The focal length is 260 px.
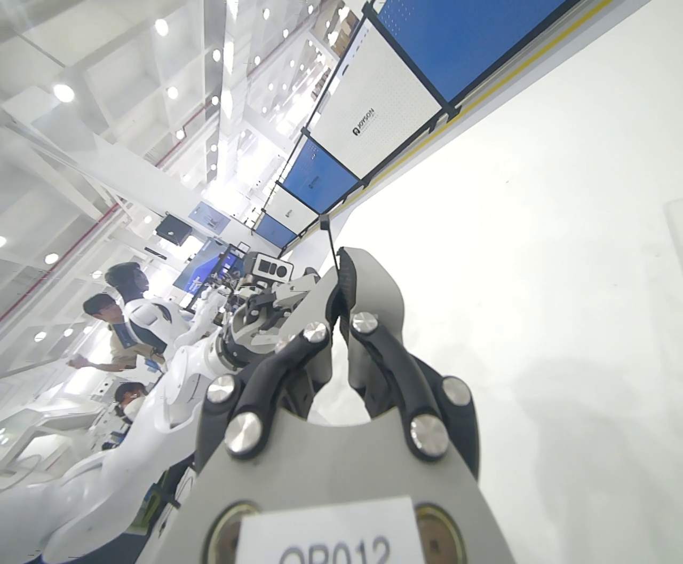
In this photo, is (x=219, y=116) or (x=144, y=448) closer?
(x=144, y=448)

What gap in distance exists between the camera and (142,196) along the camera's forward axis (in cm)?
472.5

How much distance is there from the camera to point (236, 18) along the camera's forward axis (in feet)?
17.02

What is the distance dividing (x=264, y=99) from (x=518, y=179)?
7611 millimetres

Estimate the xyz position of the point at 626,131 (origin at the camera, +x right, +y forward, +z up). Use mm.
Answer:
(260, 222, 127)

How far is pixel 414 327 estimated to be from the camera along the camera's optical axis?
0.30m

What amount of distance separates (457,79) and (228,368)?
8.850 feet

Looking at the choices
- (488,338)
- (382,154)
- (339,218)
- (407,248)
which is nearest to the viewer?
(488,338)

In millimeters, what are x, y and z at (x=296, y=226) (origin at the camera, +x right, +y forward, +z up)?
(-967, 4867, 860)

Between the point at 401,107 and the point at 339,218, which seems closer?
the point at 401,107

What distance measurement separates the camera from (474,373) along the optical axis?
0.21m

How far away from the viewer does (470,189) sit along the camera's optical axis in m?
0.37

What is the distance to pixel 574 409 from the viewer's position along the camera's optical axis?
0.489ft

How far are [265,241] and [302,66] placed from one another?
4750 millimetres

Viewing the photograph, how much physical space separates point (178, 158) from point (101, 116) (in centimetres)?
147.4

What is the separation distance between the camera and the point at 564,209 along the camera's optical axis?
23.0 cm

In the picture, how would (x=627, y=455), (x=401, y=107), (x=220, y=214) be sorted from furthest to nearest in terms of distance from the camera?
(x=220, y=214) → (x=401, y=107) → (x=627, y=455)

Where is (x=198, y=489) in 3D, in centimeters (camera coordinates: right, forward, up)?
(-3.1, 5.0, -4.7)

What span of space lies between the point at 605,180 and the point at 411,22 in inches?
95.24

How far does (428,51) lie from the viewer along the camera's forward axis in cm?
193.8

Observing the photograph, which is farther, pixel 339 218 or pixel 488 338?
pixel 339 218

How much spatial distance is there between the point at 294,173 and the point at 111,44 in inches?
175.42

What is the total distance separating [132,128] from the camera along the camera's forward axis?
5.44 meters
